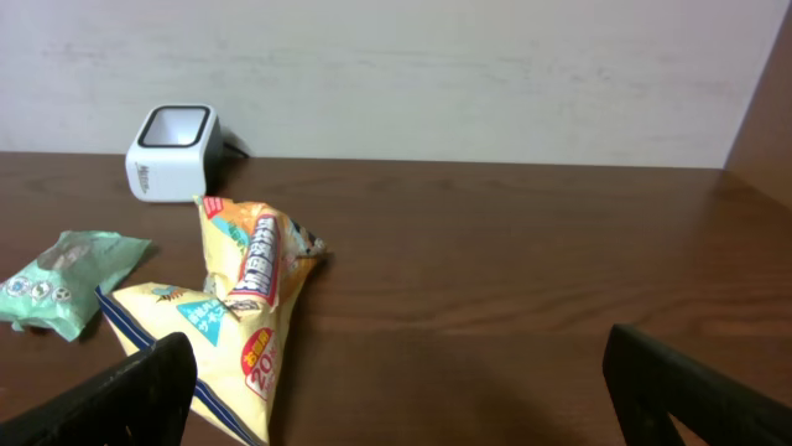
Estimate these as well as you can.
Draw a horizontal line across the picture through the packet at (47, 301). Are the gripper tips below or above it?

Below

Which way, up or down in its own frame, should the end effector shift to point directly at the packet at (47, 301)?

Down

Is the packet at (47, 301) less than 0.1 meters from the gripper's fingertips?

No

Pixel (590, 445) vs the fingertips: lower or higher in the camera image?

Lower

